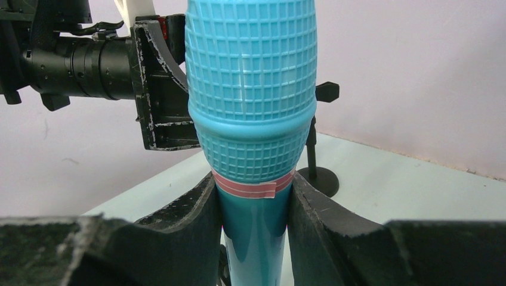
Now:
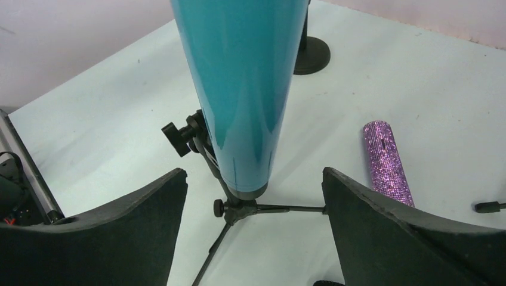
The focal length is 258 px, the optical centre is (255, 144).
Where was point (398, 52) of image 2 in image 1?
[401, 181]
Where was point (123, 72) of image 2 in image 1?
[155, 195]
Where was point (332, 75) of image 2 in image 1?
[342, 202]
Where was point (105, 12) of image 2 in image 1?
hidden
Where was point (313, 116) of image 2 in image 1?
hidden
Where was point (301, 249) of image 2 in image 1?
out of view
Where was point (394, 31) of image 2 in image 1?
[395, 162]
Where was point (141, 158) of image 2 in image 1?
hidden
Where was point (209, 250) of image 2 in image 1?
out of view
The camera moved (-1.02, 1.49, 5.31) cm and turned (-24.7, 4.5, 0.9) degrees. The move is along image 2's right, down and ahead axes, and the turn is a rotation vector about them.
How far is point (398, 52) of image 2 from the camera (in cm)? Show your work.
Same point in image 1: (401, 181)
Lens distortion: small
Corrected for the turn = (401, 181) rotated by (24.7, -4.5, -0.9) degrees = (379, 66)
Disparity in x = 379 − 398 = -19 px
Pixels from centre = 379 − 255 = 124 px
Depth = (focal length × move right − pixels from centre × move ahead) / disparity = (258 × (-1.02) − 124 × 5.31) / (-19) = (-263.16 − 658.44) / (-19) = -921.6 / (-19) = 48.5 cm
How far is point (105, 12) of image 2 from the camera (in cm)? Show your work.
Same point in image 1: hidden, so can't triangulate
Depth ≈ 61.4 cm
